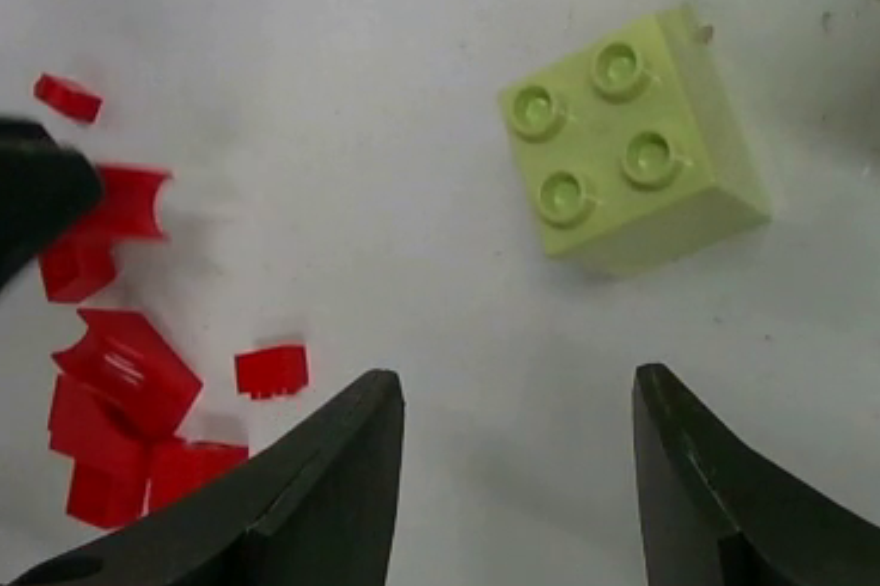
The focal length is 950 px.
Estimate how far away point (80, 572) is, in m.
0.073
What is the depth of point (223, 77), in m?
0.246
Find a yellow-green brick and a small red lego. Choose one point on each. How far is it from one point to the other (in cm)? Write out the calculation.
Yellow-green brick: at (632, 161), depth: about 14.9 cm
Small red lego: at (271, 371), depth: about 22.1 cm
Gap in the image plane: about 8.9 cm
Depth gap = 22.1 - 14.9 = 7.2 cm
Total distance = sqrt(gap in the image plane^2 + depth gap^2) = sqrt(8.9^2 + 7.2^2) = 11.4 cm
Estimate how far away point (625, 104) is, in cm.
15.3
